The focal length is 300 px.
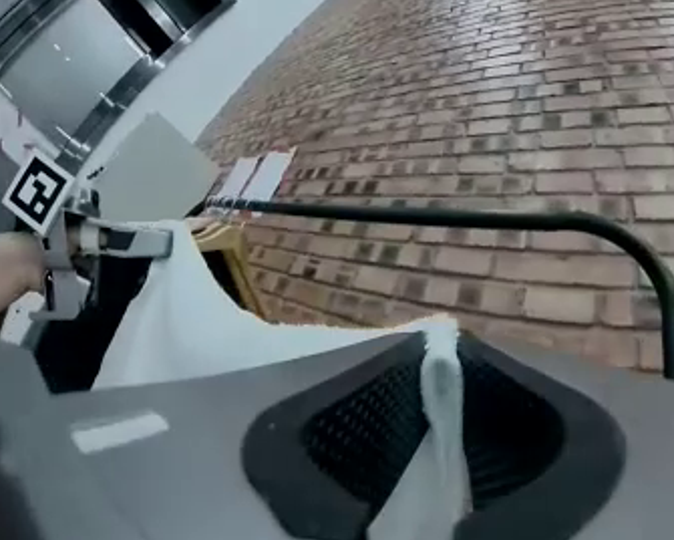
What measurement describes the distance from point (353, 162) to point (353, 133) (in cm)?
14.6

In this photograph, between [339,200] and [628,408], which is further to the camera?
[339,200]

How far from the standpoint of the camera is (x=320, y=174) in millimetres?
970

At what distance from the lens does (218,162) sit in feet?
5.423

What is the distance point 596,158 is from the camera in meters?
0.415

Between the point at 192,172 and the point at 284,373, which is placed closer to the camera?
the point at 284,373

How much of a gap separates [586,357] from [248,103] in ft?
7.245

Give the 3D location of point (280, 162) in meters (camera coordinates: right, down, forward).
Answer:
(-0.234, -0.404, 1.176)

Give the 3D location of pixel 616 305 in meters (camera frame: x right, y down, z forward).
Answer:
(0.405, 0.083, 0.341)

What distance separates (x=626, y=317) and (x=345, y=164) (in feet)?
2.709

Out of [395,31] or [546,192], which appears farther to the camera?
[395,31]

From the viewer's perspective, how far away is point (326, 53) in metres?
1.557

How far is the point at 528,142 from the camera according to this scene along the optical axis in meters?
0.532

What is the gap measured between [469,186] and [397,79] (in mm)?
641

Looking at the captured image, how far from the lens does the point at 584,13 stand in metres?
0.521

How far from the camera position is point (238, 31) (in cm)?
223.1

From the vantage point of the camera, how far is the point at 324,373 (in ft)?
0.293

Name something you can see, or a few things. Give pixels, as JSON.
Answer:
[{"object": "rail", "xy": [467, 216]}]
